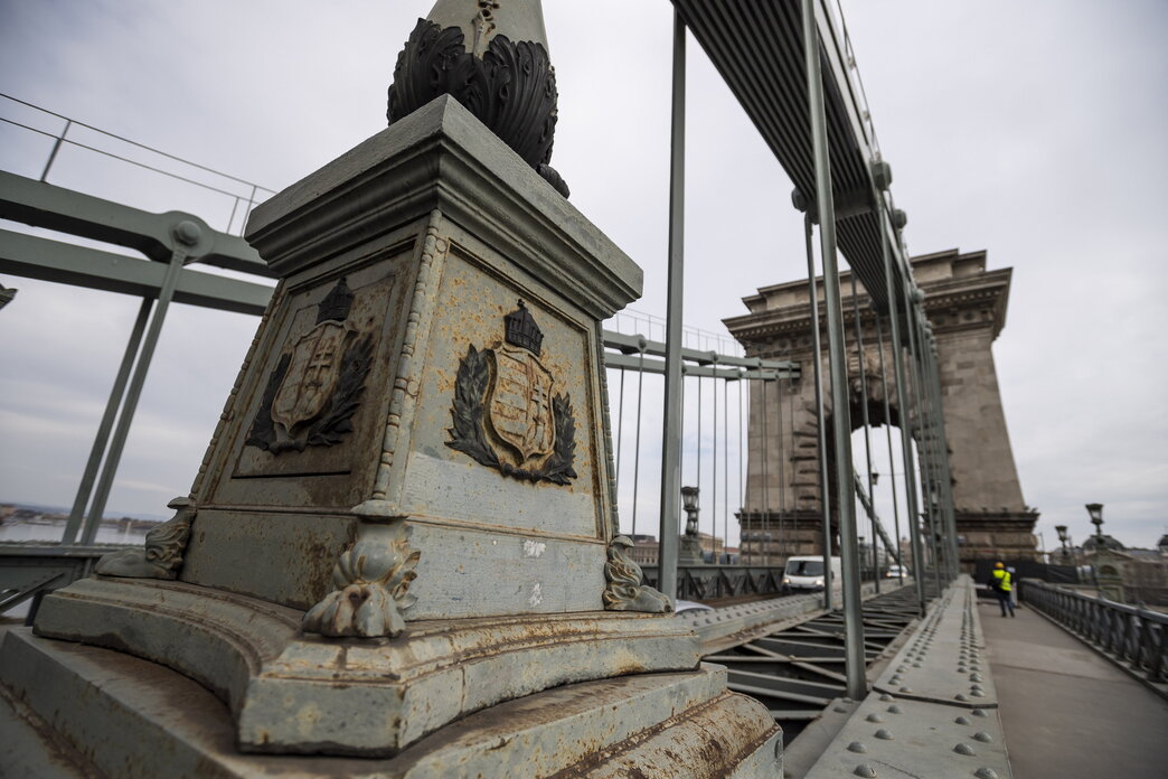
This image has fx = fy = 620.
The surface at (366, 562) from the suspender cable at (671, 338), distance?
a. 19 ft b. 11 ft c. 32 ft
b. 11 ft
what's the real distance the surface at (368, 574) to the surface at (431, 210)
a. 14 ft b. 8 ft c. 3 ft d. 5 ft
d. 5 ft
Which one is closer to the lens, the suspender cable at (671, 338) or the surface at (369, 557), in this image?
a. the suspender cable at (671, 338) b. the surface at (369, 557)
b. the surface at (369, 557)
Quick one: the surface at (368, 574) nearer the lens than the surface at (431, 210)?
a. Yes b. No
a. Yes
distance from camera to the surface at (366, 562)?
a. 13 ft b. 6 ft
b. 6 ft
